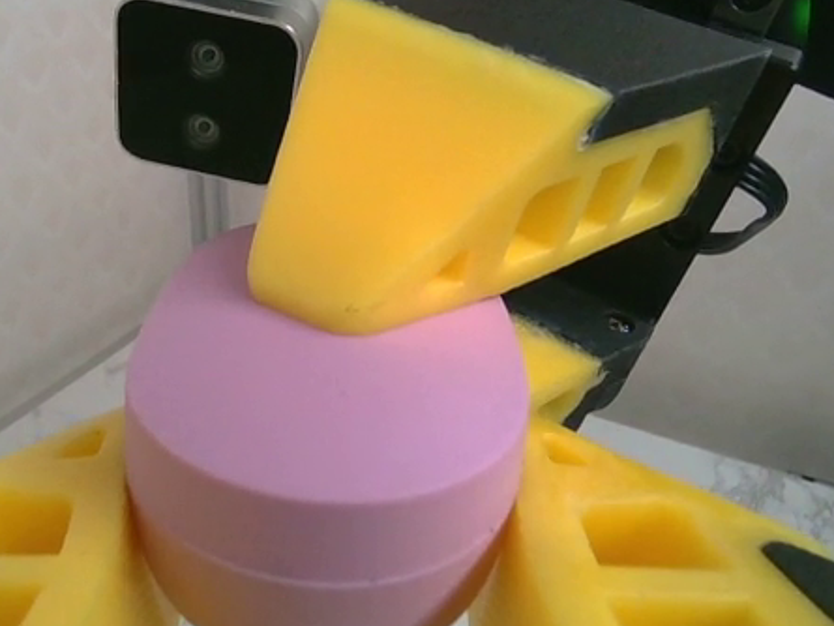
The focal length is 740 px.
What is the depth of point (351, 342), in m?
0.073
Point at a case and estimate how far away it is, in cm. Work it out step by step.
Position in the image: (321, 441)
Edge pixels: (126, 408), (506, 518)
Size in the image = √((506 - 126)² + (518 - 408)²) = 396 px
Real size ≈ 3.6 cm
Depth = focal length × real size / size in the image = 740 × 3.6 / 396 = 6.7 cm
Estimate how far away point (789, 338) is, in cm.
64.2
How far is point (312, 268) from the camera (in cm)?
7.4
